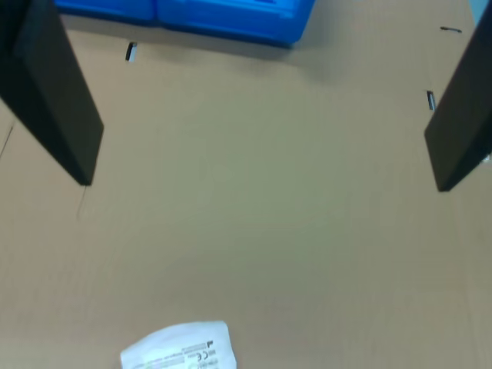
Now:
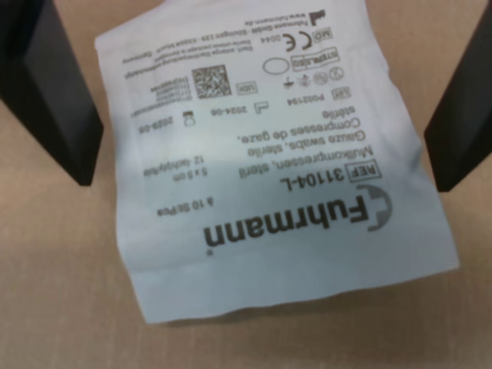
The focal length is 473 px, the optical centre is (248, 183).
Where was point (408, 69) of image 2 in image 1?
[259, 352]
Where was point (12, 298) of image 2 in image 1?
out of view
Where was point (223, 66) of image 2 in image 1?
out of view
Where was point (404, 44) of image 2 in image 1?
[259, 338]
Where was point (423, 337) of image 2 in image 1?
out of view
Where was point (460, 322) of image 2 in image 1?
out of view
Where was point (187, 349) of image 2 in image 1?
out of view
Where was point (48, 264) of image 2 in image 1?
out of view
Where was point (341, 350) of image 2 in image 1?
out of view
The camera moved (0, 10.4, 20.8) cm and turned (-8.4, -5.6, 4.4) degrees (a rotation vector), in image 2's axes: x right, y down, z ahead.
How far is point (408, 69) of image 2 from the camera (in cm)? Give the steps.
Match in image 1: (259, 352)
Lens distortion: small
Corrected for the turn = (259, 352) rotated by (8.4, 5.6, -4.4) degrees = (314, 275)
Parallax in y = 275 − 69 = 206 px
Pixels from centre = 275 − 183 = 92 px
Depth = (focal length × move down − pixels from centre × move ahead) ÷ parallax = (473 × 10.4 − 92 × 20.8) ÷ 206 = (4919.2 − 1913.6) ÷ 206 = 3005.6 ÷ 206 = 14.6 cm
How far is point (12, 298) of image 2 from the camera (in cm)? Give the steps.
Match in image 1: out of view, so can't triangulate
Estimated depth ≈ 11.8 cm
